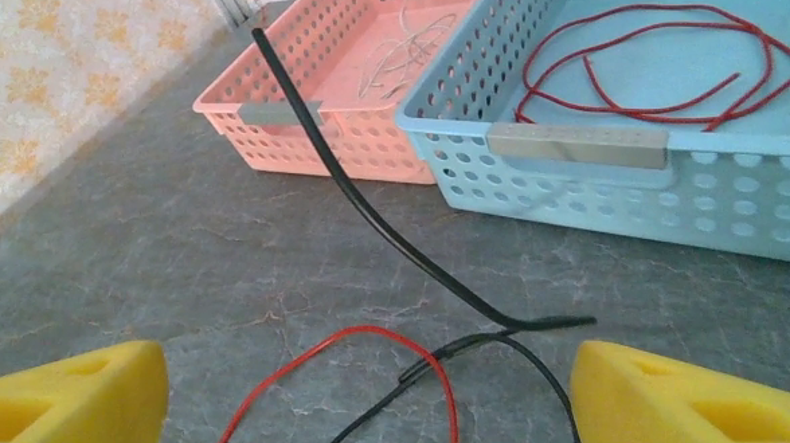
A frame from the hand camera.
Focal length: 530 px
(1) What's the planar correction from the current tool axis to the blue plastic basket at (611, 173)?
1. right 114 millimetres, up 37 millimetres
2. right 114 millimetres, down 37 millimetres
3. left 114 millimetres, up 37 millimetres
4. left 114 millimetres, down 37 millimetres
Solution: 2.
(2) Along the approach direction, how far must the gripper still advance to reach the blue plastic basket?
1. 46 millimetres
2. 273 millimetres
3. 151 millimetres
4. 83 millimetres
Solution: 3.
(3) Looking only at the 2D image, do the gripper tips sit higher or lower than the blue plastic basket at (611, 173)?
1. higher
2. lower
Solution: 2.
